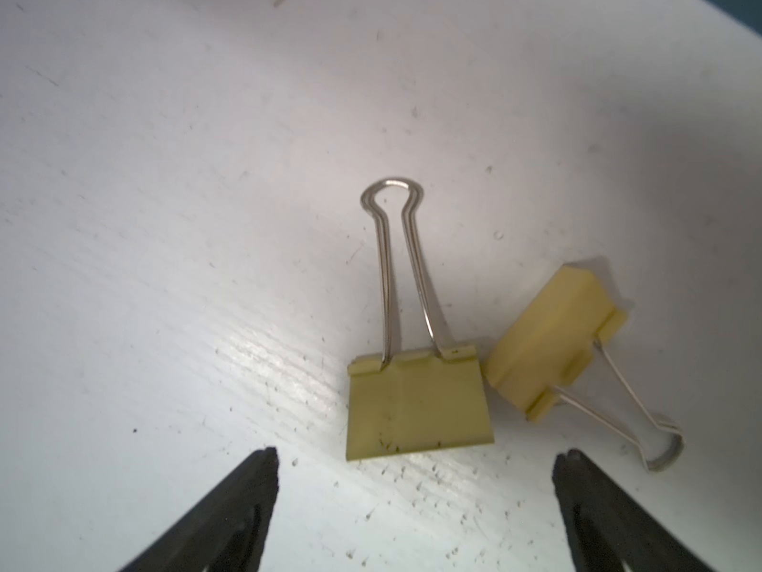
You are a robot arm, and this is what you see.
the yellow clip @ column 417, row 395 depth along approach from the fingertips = 0.024 metres
